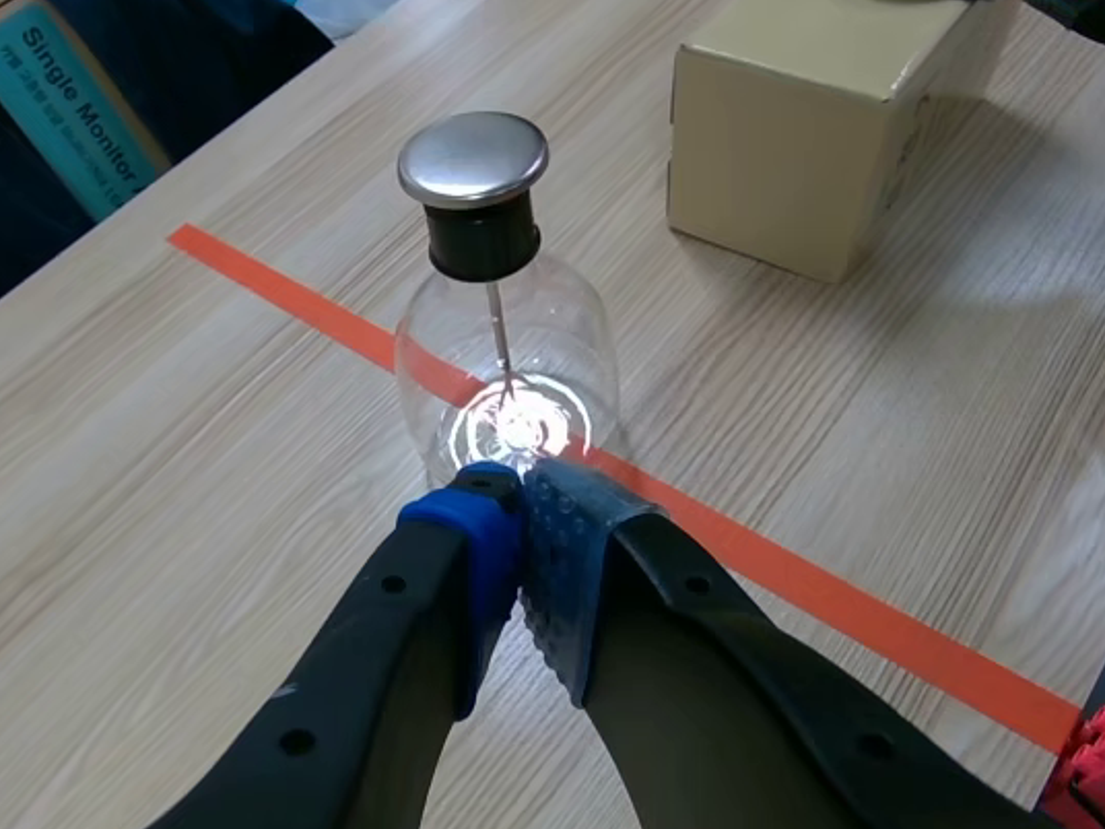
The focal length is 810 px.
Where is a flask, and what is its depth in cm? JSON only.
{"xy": [504, 343], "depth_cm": 29.7}
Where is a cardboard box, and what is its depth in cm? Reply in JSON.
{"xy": [815, 87], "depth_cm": 33.1}
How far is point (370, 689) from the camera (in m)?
0.07
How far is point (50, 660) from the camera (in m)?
0.36
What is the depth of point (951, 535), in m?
0.32
